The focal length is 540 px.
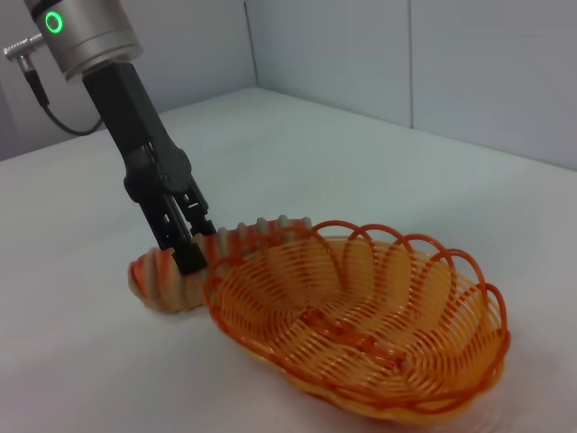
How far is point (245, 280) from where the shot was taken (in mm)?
374

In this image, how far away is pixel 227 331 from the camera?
0.984 ft

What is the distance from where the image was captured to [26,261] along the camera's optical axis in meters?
0.508

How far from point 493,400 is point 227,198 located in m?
0.349

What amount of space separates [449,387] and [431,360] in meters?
0.022

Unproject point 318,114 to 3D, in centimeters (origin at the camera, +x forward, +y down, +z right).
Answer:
(78.9, -15.0, 3.5)

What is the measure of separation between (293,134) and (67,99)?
14.72 inches

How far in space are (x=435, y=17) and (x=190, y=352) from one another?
43.9cm

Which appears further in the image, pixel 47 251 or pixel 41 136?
pixel 41 136

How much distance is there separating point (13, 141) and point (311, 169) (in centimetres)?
49.9

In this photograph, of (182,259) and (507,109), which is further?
(507,109)

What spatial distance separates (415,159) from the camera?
59.6 centimetres

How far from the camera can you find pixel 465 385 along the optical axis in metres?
0.269

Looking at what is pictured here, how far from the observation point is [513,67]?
0.530 meters

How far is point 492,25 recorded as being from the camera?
53.4cm

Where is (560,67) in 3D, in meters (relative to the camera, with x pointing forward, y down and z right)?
(0.490, -0.134, 0.236)

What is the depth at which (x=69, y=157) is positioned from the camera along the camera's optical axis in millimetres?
766

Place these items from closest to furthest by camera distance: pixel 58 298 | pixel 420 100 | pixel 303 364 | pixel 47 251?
1. pixel 303 364
2. pixel 58 298
3. pixel 47 251
4. pixel 420 100

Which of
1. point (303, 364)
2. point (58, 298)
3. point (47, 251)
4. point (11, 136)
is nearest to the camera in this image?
point (303, 364)

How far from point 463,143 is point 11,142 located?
65.4 cm

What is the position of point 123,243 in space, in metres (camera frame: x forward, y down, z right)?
(0.514, 0.024, -0.160)

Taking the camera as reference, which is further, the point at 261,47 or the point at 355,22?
the point at 261,47

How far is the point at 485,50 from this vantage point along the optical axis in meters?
0.551
